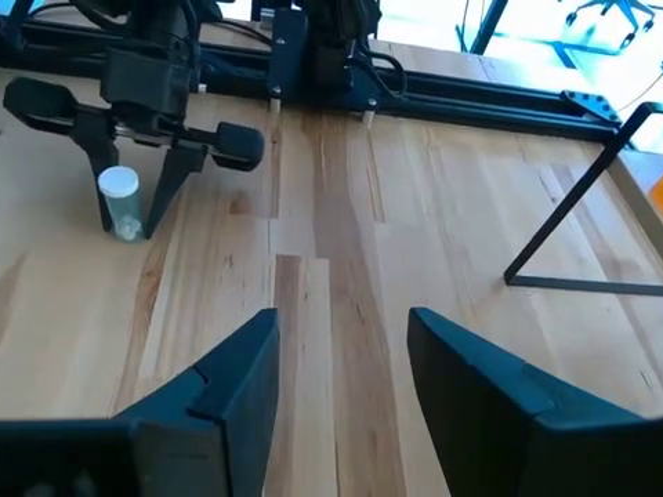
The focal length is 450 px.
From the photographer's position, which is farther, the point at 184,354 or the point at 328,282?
the point at 328,282

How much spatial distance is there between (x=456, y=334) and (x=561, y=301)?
1.170 ft

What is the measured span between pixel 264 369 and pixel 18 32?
547 millimetres

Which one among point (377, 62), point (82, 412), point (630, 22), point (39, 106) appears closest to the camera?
point (82, 412)

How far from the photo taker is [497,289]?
0.394 m

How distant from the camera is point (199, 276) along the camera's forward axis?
0.344 meters

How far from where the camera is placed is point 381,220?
0.419 m

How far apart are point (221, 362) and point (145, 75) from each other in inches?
11.06

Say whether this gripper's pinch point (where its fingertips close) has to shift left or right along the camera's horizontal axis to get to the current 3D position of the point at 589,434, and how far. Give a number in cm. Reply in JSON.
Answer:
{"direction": "right", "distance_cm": 2.3}

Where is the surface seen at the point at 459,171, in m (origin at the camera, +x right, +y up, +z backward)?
(0.137, 0.082, -0.486)

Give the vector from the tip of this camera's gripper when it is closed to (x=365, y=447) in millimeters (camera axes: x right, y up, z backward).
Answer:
(16, -110, -179)

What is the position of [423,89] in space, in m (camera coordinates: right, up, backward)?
(0.113, 0.197, -0.559)

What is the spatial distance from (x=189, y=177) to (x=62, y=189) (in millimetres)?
107

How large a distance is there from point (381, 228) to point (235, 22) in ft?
1.220

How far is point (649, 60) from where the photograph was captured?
293.4 centimetres

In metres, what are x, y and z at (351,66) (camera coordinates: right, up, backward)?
(0.022, 0.204, -0.503)

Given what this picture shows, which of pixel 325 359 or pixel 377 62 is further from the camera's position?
pixel 377 62

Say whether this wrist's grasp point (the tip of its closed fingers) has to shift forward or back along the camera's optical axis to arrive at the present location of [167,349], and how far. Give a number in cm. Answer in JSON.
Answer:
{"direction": "forward", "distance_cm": 19.3}

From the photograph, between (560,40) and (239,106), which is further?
(560,40)

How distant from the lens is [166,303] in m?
0.324

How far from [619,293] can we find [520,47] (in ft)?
8.975

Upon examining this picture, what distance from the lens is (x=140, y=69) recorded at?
29.3 cm

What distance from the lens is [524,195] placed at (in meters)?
0.481

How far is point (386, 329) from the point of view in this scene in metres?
0.347

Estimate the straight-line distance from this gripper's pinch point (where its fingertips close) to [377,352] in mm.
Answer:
232

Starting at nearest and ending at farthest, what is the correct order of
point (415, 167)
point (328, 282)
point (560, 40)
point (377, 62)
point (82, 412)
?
point (82, 412), point (328, 282), point (415, 167), point (377, 62), point (560, 40)

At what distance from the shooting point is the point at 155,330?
310 millimetres
